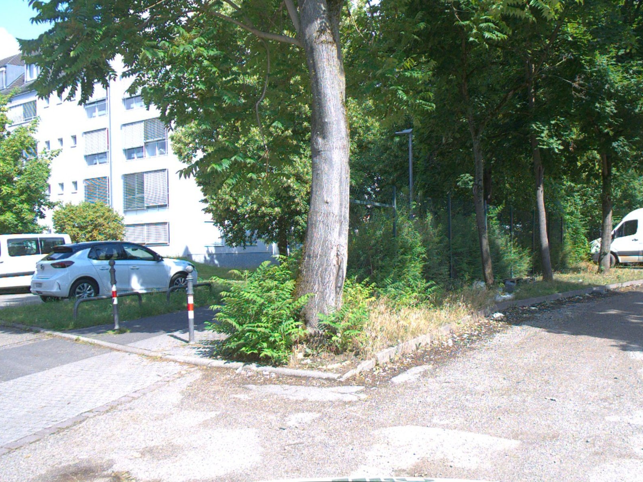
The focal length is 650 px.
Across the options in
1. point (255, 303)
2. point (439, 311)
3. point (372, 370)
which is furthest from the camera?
point (439, 311)

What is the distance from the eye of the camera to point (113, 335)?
10.2 metres

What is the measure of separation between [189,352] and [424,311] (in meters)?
3.52

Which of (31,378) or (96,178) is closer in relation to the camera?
(31,378)

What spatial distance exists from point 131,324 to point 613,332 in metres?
7.95

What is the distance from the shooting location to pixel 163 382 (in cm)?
711

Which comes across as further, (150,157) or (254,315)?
(150,157)

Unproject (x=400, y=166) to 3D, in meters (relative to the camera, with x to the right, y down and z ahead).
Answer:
(2.78, -2.50, 22.83)

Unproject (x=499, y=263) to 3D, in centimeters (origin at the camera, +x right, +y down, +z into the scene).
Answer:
(466, 55, 1683)

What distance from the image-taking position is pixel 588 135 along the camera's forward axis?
63.4ft

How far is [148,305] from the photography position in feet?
43.2

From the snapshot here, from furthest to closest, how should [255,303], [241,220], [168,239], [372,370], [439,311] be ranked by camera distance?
1. [168,239]
2. [241,220]
3. [439,311]
4. [255,303]
5. [372,370]

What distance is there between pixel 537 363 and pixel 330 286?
261cm

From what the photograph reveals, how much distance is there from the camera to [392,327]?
8.49 m

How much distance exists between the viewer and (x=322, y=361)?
7395 mm

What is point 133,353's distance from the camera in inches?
347

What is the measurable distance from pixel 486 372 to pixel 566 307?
6405 millimetres

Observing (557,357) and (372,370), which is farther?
(557,357)

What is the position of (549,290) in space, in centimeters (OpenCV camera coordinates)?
(521, 108, 1462)

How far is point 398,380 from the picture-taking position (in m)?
6.83

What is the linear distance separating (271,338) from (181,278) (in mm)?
9870

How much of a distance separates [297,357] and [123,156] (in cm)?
3811

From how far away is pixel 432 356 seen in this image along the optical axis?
318 inches
